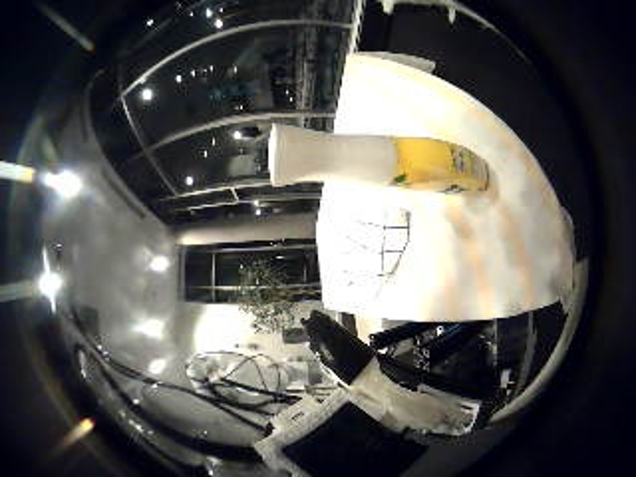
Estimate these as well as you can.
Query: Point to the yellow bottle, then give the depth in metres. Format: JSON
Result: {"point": [438, 163], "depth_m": 0.10}
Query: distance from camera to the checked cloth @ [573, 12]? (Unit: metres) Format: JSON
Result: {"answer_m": null}
